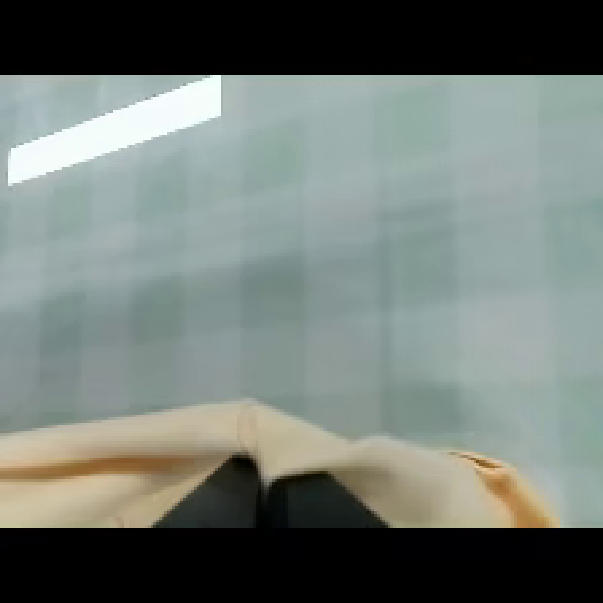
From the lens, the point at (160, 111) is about 396 millimeters away.
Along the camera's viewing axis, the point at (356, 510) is 139 millimeters out.
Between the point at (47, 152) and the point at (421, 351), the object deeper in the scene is the point at (47, 152).
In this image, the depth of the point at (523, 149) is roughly 287 millimeters.
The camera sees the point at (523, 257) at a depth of 276 millimeters.
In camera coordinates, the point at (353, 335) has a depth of 309 millimeters.
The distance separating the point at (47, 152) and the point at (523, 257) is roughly 332 millimeters.
